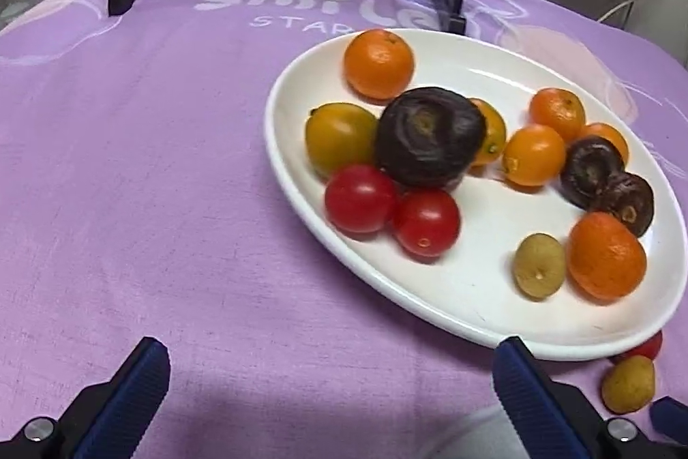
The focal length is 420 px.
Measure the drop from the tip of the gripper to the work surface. 3.1 centimeters.
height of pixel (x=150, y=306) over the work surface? 0.0 centimeters.
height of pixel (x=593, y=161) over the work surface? 3.5 centimeters.
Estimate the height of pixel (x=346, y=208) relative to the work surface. 2.8 centimeters.
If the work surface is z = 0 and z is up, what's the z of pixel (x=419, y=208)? 3.1 centimeters.
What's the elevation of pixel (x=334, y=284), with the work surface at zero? 0.0 centimeters.
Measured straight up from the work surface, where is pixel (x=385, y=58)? 3.4 centimeters.
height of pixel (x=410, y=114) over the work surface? 5.7 centimeters.
